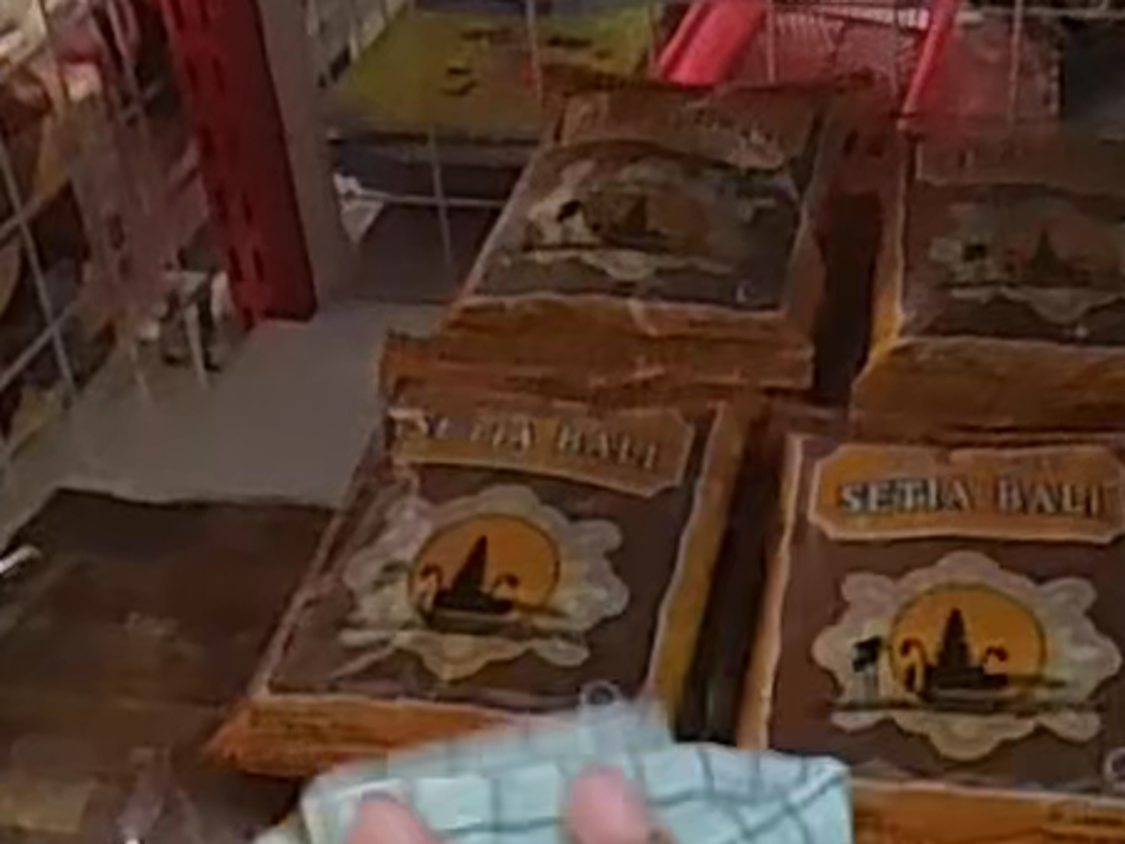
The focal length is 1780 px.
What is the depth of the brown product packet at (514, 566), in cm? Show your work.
Endpoints: (212, 746), (753, 413)
Physical span ~ 19.9 cm
Span in the image = sqrt((753 - 212)**2 + (746 - 413)**2) = 635 px
Depth = focal length * physical span / span in the image = 1780 * 19.9 / 635 = 55.8 cm
